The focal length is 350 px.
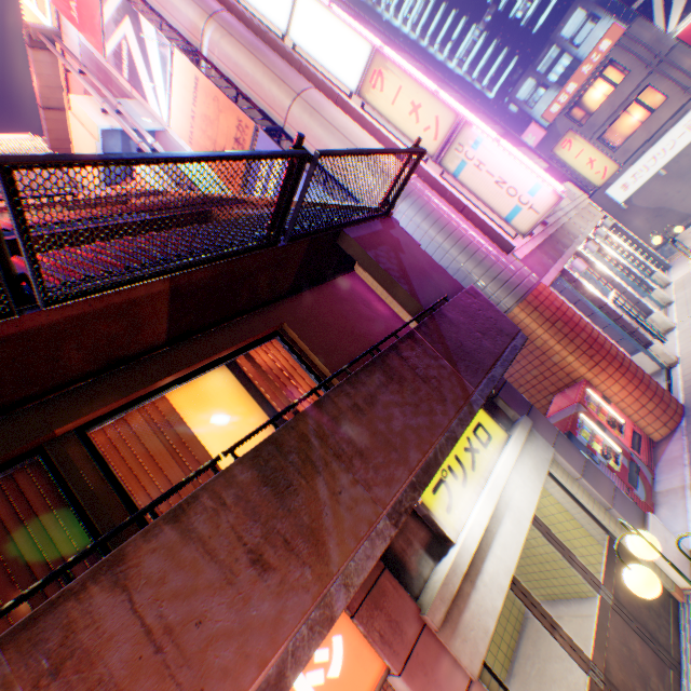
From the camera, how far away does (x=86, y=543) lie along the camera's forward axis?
3.18 m

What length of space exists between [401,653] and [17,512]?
3.66 m

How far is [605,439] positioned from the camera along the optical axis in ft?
24.7

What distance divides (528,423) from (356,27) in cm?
1208

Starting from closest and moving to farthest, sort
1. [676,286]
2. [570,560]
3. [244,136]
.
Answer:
[570,560] → [244,136] → [676,286]

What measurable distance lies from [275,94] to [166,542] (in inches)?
501

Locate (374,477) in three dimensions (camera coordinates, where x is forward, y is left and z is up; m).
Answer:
(2.90, -0.24, -1.11)

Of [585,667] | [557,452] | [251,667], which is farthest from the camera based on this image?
[557,452]

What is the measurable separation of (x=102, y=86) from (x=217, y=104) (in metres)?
7.01

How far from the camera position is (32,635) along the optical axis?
5.46ft

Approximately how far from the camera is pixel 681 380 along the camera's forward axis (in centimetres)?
934

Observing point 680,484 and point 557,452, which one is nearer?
point 557,452

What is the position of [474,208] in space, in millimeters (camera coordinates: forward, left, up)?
(9602, -3586, 3796)

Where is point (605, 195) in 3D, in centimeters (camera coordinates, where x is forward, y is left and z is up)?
(2622, -1971, 1135)

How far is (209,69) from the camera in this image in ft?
38.2

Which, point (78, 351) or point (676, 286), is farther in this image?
point (676, 286)

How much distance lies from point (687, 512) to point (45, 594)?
9172mm

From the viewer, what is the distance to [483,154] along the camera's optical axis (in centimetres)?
951

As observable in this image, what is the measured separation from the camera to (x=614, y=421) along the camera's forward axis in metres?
8.15

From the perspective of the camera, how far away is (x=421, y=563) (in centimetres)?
377

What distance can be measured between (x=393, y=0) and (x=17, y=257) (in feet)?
241

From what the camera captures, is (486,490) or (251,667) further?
(486,490)

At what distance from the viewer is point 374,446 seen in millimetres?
3084
